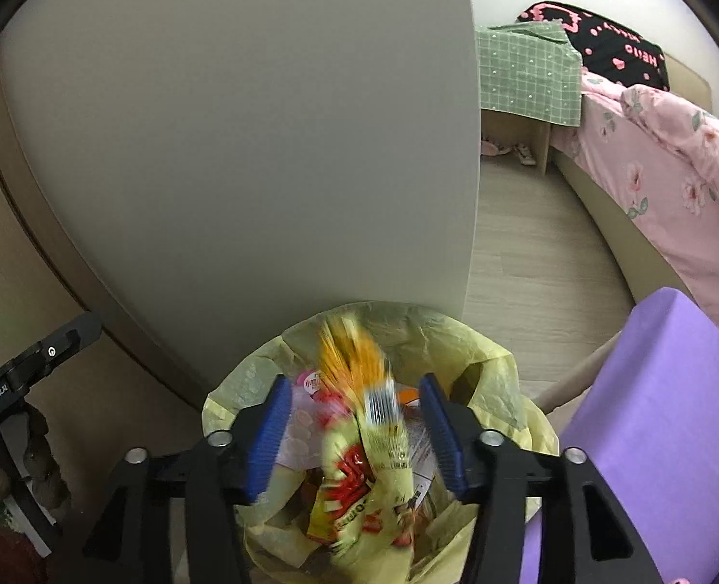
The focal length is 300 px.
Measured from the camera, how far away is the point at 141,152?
170 mm

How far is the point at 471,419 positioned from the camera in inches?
3.30

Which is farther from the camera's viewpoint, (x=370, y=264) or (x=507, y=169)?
(x=507, y=169)

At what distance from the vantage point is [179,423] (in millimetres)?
497

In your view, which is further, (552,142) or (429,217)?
(552,142)

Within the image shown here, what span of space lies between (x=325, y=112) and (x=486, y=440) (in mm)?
163

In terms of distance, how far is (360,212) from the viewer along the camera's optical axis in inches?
7.34

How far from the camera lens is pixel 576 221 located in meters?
1.058

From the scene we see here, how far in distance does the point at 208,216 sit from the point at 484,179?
1.519 m

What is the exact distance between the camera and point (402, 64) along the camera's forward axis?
113 mm

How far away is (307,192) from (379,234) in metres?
0.055

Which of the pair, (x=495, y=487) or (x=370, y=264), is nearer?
(x=495, y=487)

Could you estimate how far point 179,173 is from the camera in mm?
183

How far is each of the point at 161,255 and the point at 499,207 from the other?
1.309 m

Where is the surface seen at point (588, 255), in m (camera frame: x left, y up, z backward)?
(-0.899, 0.156, -0.915)

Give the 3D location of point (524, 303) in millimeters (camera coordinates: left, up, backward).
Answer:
(-521, -32, -846)

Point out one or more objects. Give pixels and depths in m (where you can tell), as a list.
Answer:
- yellow trash bag (495, 369): 0.189 m
- purple mat (654, 417)
- blurred snack packet (369, 446)

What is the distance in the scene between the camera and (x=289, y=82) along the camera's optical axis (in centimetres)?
12.8
